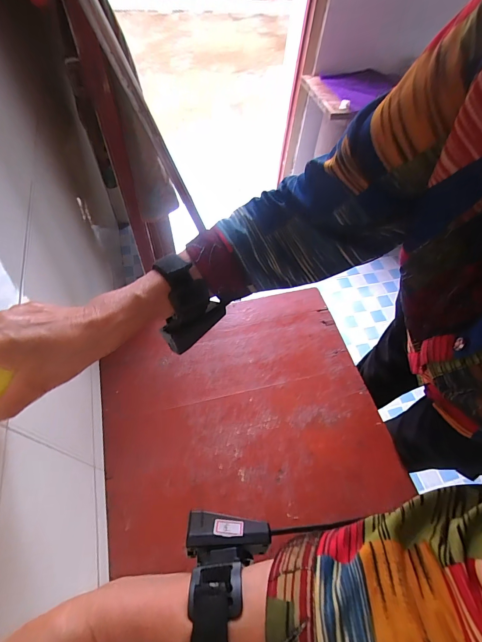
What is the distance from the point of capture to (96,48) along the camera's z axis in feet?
1.650

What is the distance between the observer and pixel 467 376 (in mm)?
276

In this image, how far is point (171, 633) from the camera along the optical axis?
20.2 centimetres

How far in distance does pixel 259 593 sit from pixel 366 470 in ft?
1.800

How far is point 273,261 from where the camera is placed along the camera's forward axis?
30.7cm

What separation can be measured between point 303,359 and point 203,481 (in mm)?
366

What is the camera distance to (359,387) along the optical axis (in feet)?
2.561

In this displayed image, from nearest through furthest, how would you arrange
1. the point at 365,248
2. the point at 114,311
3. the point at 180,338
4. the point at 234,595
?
the point at 234,595
the point at 114,311
the point at 365,248
the point at 180,338

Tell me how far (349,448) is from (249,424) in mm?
227

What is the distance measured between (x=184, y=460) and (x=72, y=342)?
505 millimetres

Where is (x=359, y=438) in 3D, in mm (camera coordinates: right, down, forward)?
(266, 263, 717)

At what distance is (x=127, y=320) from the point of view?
10.65 inches

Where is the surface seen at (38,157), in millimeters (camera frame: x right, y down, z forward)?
(-699, -564, 1105)

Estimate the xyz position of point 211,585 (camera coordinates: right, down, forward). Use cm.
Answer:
(-1.9, 17.4, 21.0)

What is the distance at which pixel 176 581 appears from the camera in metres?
0.228

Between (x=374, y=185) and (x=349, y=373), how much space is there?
626 mm

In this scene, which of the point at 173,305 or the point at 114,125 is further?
the point at 114,125

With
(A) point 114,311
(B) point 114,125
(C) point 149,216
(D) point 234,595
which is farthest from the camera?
(C) point 149,216

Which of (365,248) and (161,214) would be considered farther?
(161,214)

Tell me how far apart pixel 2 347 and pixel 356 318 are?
142.9 cm

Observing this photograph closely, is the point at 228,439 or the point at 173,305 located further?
the point at 228,439

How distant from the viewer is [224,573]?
0.222 metres

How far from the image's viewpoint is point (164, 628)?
0.202m
